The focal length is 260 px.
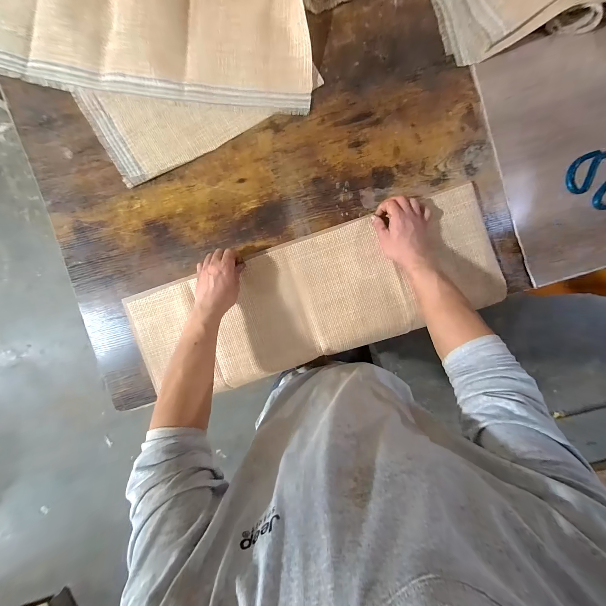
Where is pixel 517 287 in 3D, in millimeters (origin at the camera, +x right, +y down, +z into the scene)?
(453, -33, 546)

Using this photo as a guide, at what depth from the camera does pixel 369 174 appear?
1.759ft

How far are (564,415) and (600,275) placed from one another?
0.846 meters

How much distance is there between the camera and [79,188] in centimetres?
53.1

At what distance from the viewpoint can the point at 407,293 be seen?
0.543m

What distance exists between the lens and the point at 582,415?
1.292 meters

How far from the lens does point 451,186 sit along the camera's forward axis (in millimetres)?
541

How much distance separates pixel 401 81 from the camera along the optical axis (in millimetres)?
529

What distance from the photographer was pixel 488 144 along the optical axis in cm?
54.2

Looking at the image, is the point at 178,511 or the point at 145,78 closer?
the point at 178,511

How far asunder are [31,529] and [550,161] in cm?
261.1

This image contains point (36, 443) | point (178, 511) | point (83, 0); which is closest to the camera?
point (178, 511)

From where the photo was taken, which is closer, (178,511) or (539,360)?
(178,511)

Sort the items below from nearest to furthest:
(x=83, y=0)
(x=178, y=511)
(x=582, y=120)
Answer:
(x=178, y=511)
(x=83, y=0)
(x=582, y=120)

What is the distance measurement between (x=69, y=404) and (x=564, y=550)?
2.078 m

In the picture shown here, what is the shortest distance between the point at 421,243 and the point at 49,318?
2000mm

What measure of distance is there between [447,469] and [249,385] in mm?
1282

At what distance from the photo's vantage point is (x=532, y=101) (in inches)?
21.19

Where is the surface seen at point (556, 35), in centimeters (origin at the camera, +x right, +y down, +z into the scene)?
(52.1, -54.9, 53.2)

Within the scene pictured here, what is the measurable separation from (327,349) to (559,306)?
1.427m

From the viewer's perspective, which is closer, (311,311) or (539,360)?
(311,311)

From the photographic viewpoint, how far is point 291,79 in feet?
1.722

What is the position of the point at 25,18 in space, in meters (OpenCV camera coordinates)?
(-0.562, -0.577, 0.524)
